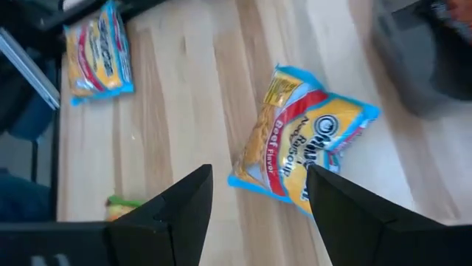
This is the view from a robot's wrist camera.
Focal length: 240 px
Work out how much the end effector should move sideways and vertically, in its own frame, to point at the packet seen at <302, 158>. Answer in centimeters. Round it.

5 to the right; 4 down

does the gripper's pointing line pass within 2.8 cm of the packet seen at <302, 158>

no

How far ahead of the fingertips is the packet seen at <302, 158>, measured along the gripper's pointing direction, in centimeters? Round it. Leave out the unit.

10

